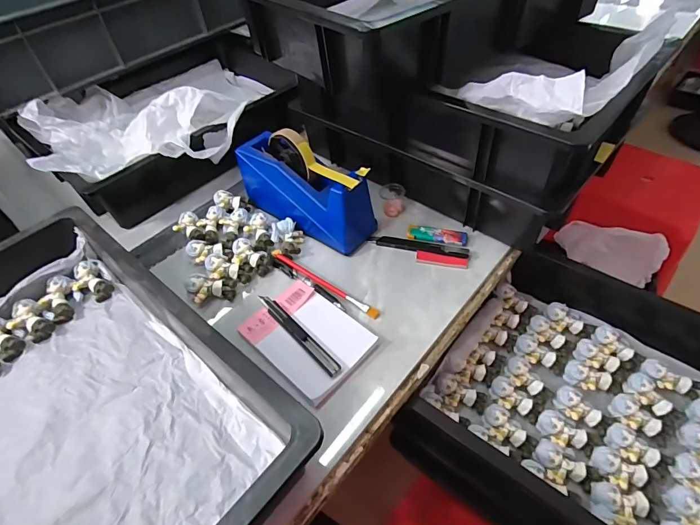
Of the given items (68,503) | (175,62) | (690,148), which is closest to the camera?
(68,503)

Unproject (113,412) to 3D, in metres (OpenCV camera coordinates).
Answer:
(-0.247, 0.156, 0.410)

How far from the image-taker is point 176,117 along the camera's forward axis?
2.089ft

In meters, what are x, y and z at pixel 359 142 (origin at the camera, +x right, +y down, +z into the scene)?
(0.015, -0.191, 0.626)

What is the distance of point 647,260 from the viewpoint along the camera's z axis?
866 mm

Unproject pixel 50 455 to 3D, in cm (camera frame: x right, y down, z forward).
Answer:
(-29.9, 19.2, 39.2)

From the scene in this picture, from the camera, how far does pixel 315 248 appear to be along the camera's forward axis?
543 mm

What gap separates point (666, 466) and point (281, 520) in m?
0.43

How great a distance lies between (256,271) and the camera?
51.3 cm

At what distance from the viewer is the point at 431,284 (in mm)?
481

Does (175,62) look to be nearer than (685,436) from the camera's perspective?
No

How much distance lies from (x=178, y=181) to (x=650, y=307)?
76.4cm

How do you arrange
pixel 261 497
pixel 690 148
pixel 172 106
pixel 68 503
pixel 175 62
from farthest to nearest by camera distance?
pixel 690 148 > pixel 175 62 > pixel 172 106 > pixel 68 503 > pixel 261 497

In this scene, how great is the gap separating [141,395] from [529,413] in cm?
45.1

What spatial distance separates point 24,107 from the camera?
1.949ft

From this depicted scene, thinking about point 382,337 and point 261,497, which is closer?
point 261,497

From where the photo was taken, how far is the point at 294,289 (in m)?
0.48

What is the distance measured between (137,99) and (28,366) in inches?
20.62

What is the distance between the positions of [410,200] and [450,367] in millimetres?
243

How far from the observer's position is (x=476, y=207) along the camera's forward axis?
1.610 ft

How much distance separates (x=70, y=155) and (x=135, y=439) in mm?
447

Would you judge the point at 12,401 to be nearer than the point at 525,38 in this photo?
Yes

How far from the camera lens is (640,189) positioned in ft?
3.33
